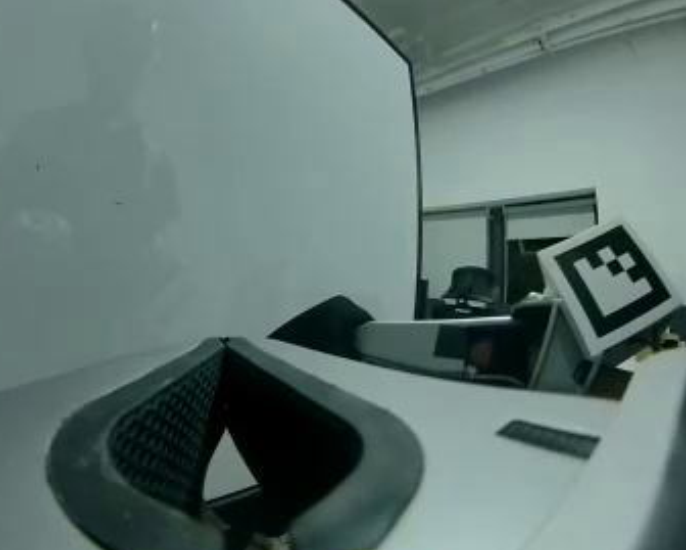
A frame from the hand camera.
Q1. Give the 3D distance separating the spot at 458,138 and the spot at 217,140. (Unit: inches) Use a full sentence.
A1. The straight-line distance between the spot at 458,138 and the spot at 217,140 is 113.8 inches.

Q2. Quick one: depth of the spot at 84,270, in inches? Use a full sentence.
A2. The depth at the spot at 84,270 is 7.0 inches.

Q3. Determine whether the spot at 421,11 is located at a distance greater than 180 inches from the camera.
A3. no

